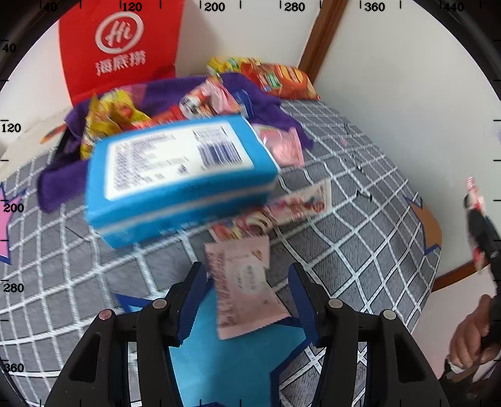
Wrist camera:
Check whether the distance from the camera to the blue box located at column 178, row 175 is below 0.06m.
nope
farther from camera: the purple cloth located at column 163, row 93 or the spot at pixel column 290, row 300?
the purple cloth located at column 163, row 93
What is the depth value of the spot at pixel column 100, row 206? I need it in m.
0.101m
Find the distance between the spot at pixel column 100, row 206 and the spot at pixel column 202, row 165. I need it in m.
0.080m
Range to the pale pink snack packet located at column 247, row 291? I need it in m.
0.137m
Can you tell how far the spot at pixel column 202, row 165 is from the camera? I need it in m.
0.135m
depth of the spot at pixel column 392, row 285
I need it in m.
0.177m
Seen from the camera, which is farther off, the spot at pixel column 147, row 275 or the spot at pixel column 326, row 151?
the spot at pixel column 326, row 151
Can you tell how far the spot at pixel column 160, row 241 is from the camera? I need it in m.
0.151m
